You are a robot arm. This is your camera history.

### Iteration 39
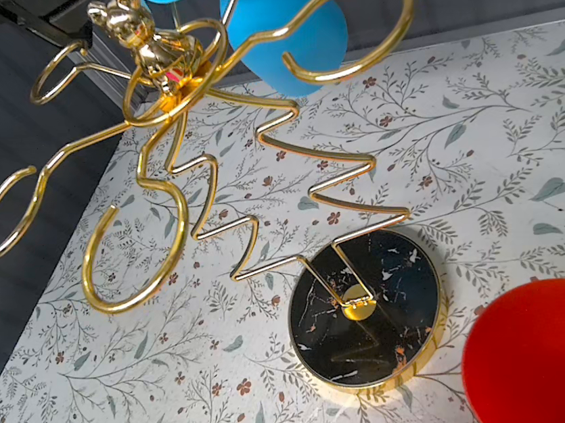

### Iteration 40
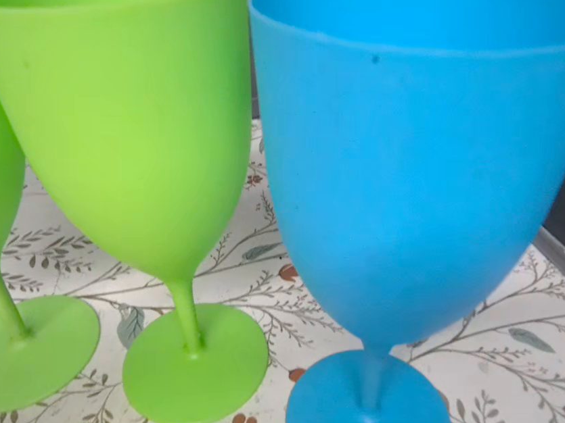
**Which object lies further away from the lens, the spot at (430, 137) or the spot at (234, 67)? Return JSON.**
{"value": "spot at (234, 67)"}

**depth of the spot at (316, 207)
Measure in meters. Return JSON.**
{"value_m": 0.10}

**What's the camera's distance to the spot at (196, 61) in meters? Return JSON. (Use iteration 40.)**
{"value_m": 0.13}

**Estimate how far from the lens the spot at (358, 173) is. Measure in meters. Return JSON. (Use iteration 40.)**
{"value_m": 0.09}

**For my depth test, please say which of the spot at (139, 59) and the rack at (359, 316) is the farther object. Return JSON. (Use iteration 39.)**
{"value": "rack at (359, 316)"}

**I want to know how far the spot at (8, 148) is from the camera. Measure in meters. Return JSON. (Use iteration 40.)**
{"value_m": 0.18}

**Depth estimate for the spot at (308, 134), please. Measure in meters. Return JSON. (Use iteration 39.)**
{"value_m": 0.62}

